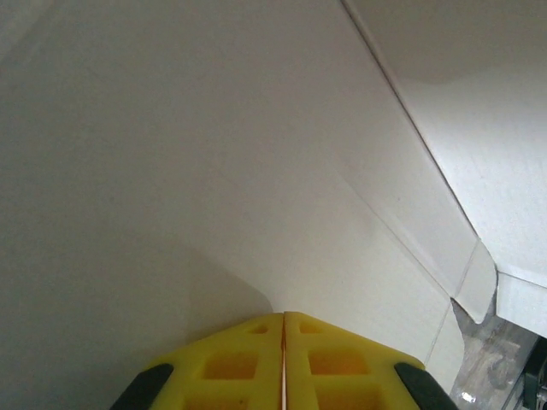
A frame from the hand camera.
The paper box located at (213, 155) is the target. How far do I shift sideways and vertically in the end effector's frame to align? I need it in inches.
0.6 left, 1.9 up

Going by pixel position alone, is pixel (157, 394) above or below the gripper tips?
below

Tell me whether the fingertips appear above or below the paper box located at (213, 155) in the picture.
below

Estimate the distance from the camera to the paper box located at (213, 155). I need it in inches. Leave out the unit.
3.0

